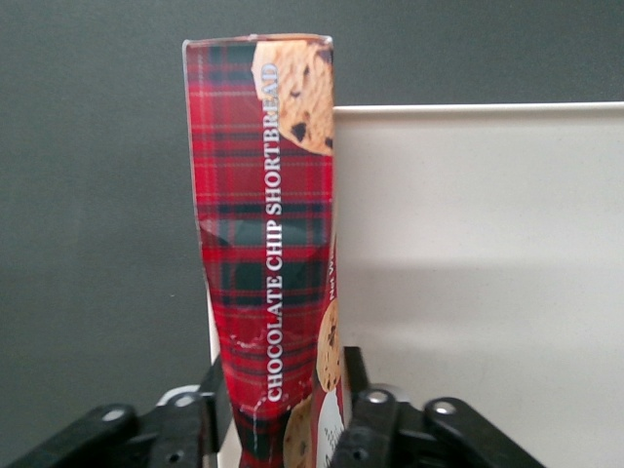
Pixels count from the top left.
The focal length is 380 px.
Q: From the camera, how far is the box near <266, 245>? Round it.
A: around 10 centimetres
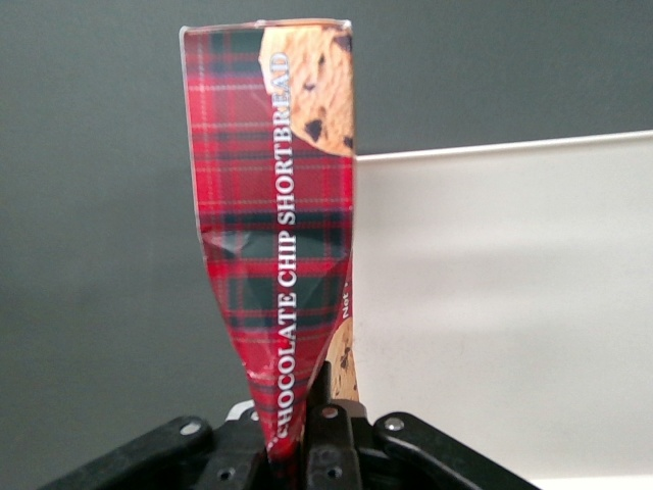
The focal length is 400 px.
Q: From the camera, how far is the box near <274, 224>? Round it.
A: around 9 centimetres
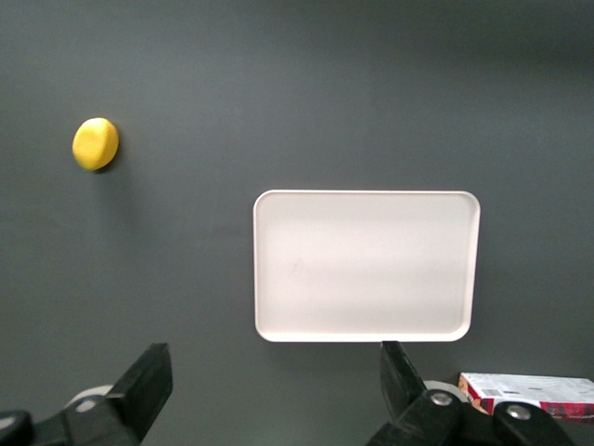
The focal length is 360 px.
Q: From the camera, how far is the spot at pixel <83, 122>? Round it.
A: around 58 centimetres
